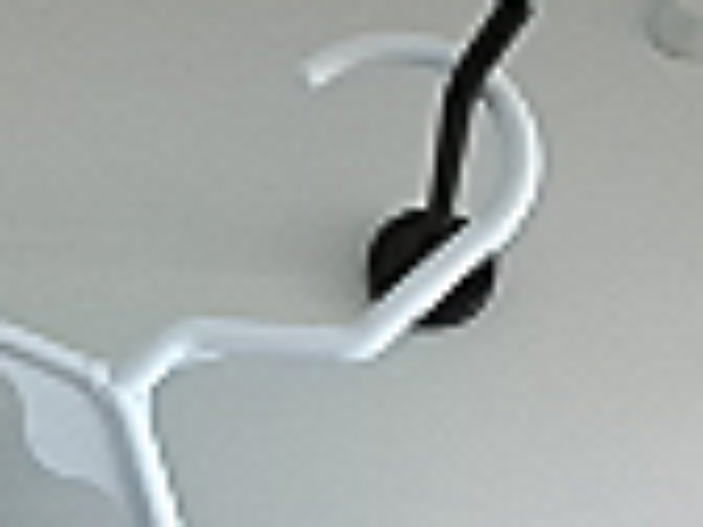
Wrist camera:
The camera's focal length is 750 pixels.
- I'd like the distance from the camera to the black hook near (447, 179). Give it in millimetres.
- About 231 mm.
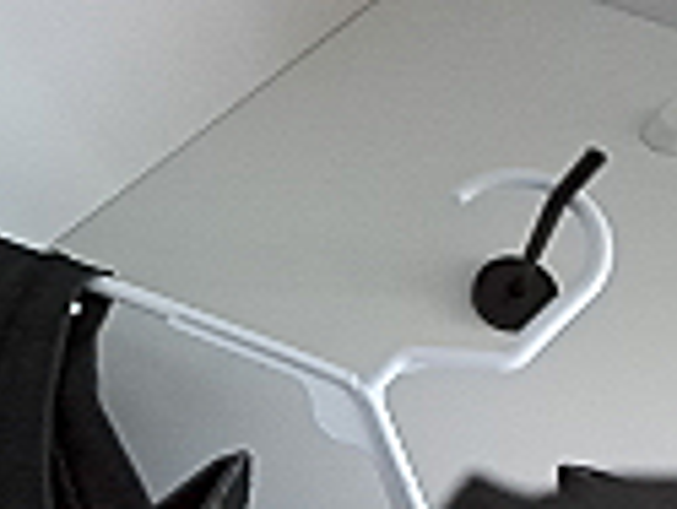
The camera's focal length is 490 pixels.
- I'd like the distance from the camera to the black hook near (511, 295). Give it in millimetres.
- About 284 mm.
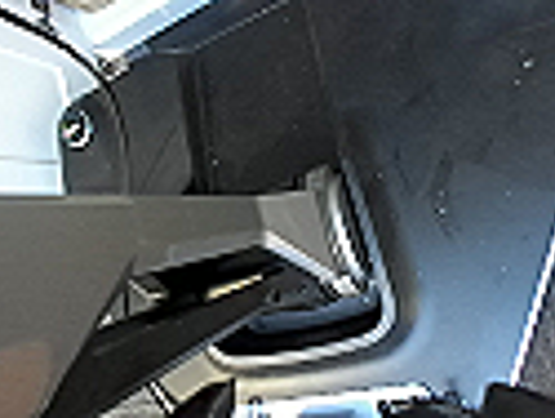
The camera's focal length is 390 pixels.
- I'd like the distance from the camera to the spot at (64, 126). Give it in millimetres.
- About 569 mm.
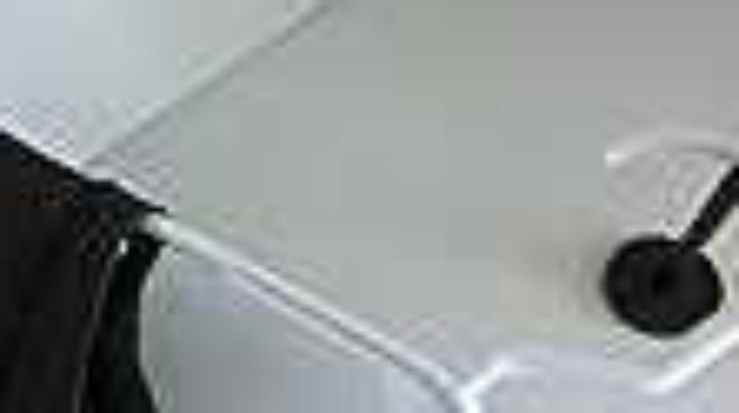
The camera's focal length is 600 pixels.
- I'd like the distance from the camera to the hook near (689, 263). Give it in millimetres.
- About 255 mm.
